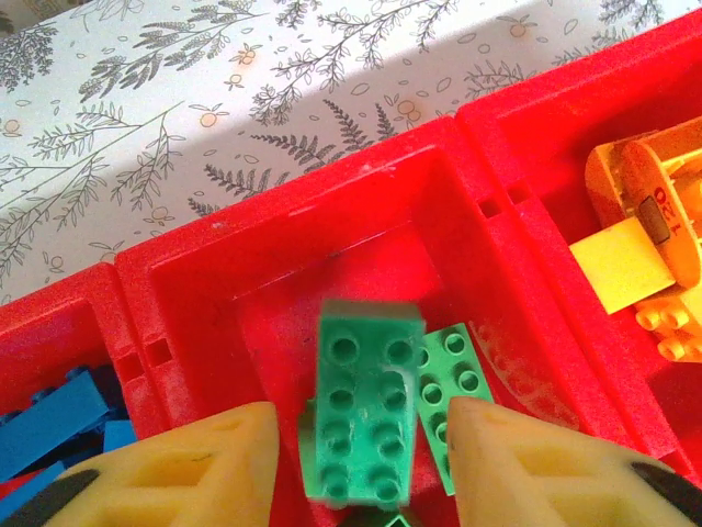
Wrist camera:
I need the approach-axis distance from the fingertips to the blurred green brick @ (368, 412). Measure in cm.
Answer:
Roughly 1.4 centimeters ahead of the tips.
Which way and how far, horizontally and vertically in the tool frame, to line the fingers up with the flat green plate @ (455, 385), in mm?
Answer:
Move 40 millimeters right and 52 millimeters down.
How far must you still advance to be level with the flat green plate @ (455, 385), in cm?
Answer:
About 6.9 centimeters.
